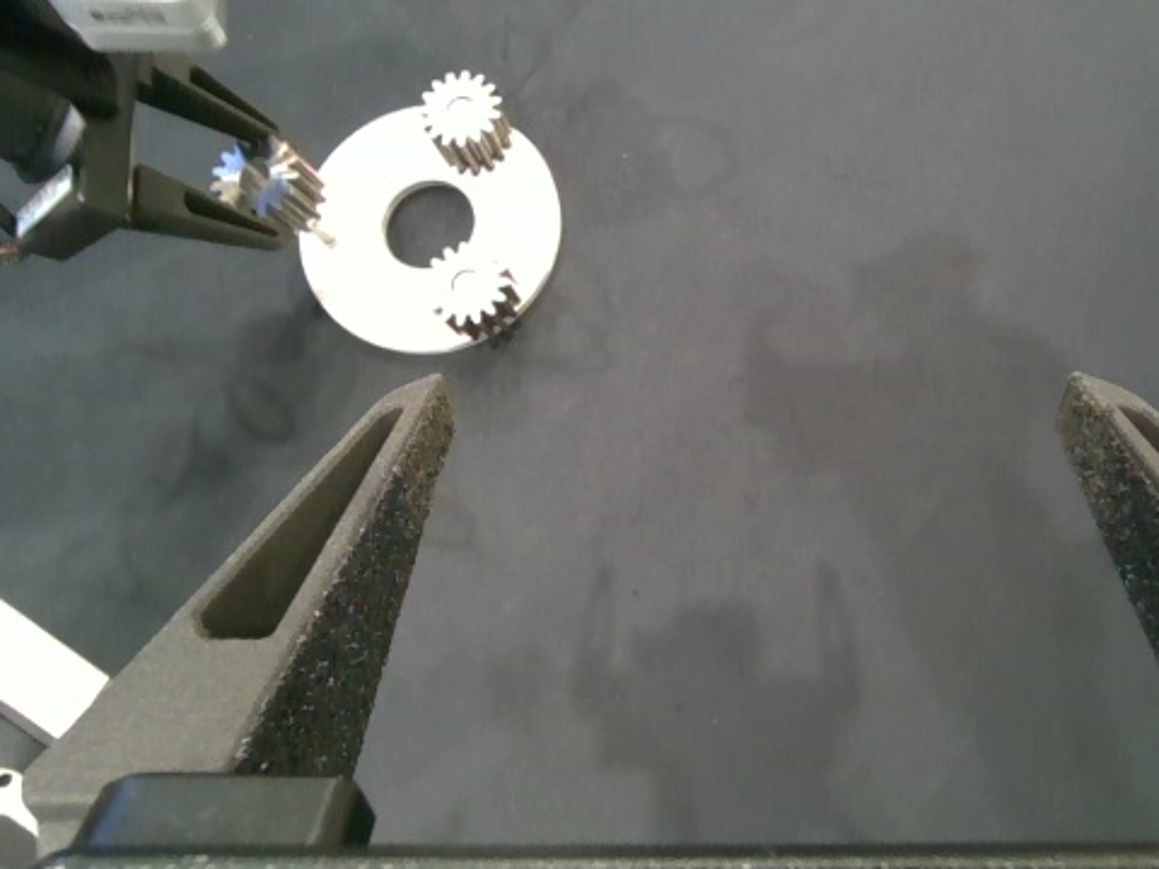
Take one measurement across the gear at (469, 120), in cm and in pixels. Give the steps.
Physical size: about 3.7 cm
Edge pixels: (430, 134), (501, 110)
Size in the image = sqrt((501 - 430)^2 + (134 - 110)^2) = 75 px
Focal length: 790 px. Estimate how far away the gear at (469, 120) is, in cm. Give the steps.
Depth = focal length * physical size / size in the image = 790 * 3.7 / 75 = 39.0 cm
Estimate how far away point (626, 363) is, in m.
0.400
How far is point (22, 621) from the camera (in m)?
0.394
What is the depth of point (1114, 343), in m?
0.390
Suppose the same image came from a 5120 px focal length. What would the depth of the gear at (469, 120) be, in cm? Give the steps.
Depth = focal length * physical size / size in the image = 5120 * 3.7 / 75 = 252.6 cm
